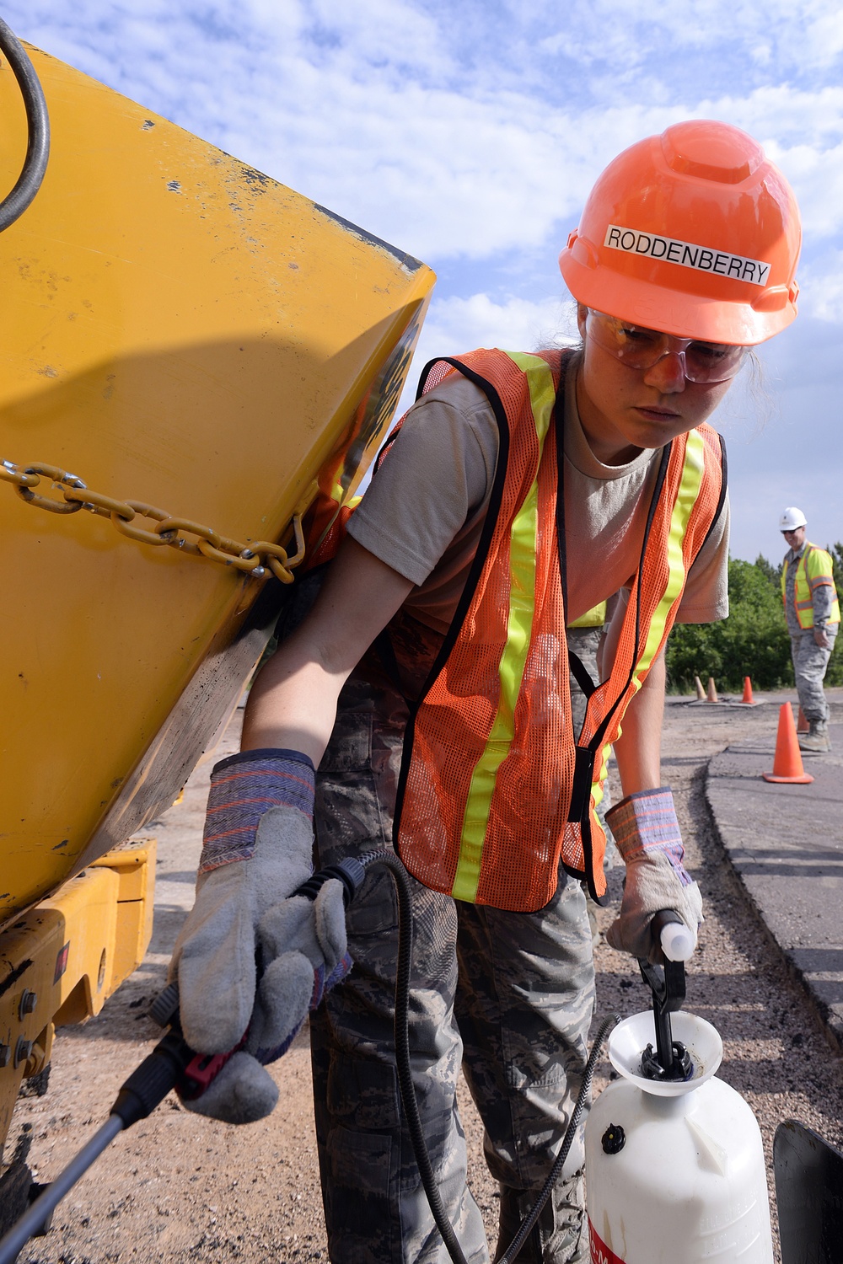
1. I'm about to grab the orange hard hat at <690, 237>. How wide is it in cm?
around 20.2 cm
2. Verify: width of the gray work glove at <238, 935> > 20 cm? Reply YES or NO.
NO
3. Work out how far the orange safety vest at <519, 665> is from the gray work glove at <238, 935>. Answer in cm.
around 42.9 cm
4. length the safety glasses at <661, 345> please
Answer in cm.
around 14.6 cm
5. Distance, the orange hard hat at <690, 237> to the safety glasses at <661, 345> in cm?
around 10.1 cm
